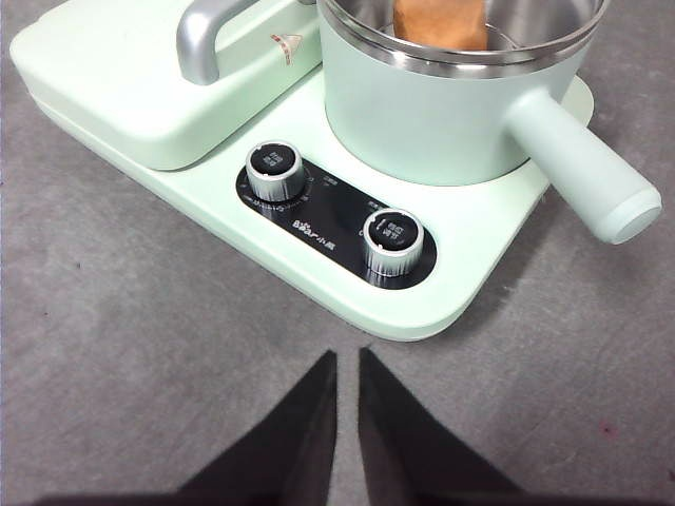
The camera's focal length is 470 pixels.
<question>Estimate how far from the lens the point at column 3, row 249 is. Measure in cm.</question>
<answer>In this image, the depth of the point at column 3, row 249 is roughly 33.6 centimetres.</answer>
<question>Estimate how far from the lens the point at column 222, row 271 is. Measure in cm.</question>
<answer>In this image, the depth of the point at column 222, row 271 is roughly 32.7 centimetres.</answer>
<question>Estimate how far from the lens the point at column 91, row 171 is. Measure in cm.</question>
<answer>In this image, the depth of the point at column 91, row 171 is roughly 37.7 centimetres.</answer>
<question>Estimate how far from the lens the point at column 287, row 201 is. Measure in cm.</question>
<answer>In this image, the depth of the point at column 287, row 201 is roughly 28.6 centimetres.</answer>
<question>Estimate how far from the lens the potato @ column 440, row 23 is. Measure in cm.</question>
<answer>In this image, the depth of the potato @ column 440, row 23 is roughly 25.8 centimetres.</answer>
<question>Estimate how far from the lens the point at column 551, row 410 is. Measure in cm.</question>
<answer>In this image, the depth of the point at column 551, row 410 is roughly 27.6 centimetres.</answer>
